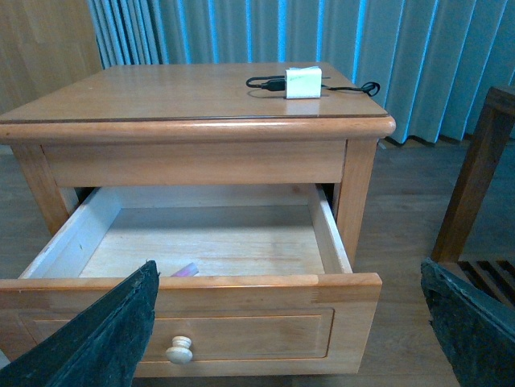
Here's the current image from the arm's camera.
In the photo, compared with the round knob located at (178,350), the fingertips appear higher.
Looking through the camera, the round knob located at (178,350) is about 11.6 inches away.
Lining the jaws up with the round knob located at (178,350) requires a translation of 3.2 inches left and 7.9 inches down.
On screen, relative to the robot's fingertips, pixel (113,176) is higher.
